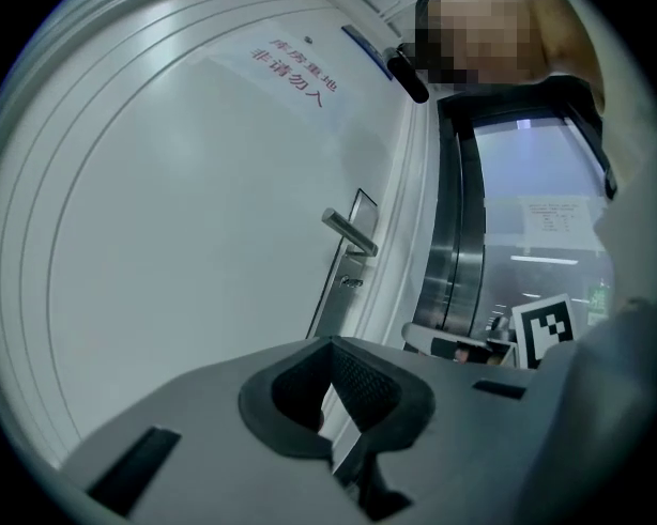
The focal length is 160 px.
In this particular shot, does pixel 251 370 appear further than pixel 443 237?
No

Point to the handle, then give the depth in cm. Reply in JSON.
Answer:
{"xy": [349, 232], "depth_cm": 24.0}

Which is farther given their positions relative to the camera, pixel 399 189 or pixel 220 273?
pixel 399 189

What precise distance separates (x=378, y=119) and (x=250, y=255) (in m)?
0.494

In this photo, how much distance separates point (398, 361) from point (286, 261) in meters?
0.213

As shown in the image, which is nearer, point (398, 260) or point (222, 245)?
point (222, 245)

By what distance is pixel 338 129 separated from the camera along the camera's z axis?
0.935ft

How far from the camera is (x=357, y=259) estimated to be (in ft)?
1.076

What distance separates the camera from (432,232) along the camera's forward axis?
21.19 inches

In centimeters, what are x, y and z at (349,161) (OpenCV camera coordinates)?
(4.5, -21.5, 31.0)

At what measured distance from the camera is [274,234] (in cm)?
23.5

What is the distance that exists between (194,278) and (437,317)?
639 mm

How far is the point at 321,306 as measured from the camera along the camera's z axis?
293 millimetres

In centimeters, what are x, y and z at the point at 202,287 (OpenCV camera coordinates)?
(-16.6, 3.3, 18.0)

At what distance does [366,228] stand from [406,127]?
0.429 metres

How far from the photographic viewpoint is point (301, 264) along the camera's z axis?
10.51 inches

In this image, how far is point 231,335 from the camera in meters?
0.205

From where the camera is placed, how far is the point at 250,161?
0.199 meters
